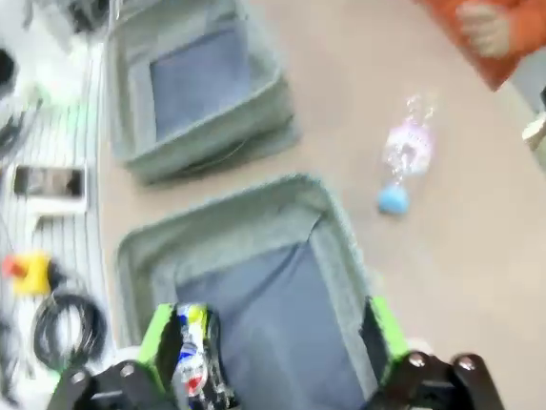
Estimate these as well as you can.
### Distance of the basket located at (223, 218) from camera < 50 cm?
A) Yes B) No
A) Yes

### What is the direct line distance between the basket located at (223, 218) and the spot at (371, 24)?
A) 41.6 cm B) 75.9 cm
A) 41.6 cm

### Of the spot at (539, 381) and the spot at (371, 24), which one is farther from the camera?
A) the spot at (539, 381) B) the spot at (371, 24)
B) the spot at (371, 24)

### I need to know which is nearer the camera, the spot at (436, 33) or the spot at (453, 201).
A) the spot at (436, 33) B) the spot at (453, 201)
B) the spot at (453, 201)

